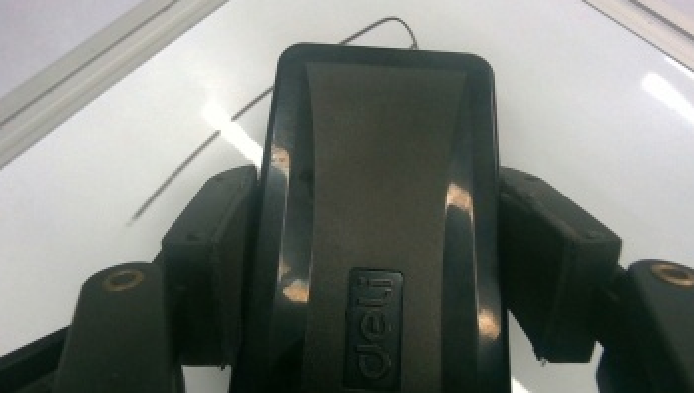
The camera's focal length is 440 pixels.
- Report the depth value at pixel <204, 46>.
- 13.2 cm
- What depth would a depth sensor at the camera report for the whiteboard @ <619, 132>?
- 13.0 cm
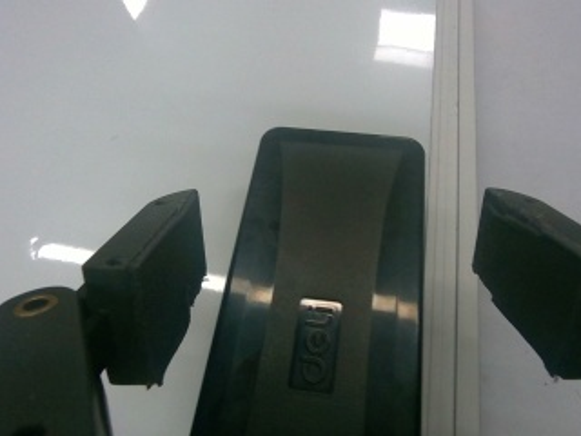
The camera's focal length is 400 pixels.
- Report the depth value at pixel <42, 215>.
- 15.7 cm
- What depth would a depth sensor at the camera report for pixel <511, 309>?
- 8.3 cm
